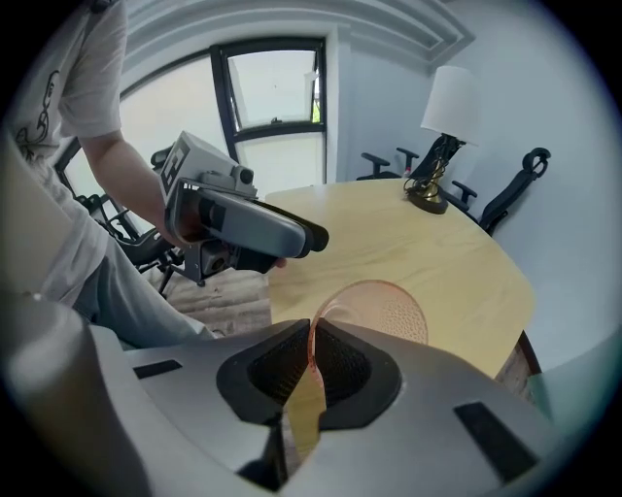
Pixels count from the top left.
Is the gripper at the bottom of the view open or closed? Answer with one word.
Closed

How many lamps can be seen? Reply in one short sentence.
There is one lamp.

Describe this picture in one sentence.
A gripper pinches the edge of a see-through, orange-pink cup by a light wooden table with a lamp on it, while a person on the left holds another gripper-like device.

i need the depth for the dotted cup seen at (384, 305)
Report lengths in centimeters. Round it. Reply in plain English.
12cm.

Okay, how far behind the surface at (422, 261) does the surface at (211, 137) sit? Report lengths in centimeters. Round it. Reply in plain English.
Looks like 75cm.

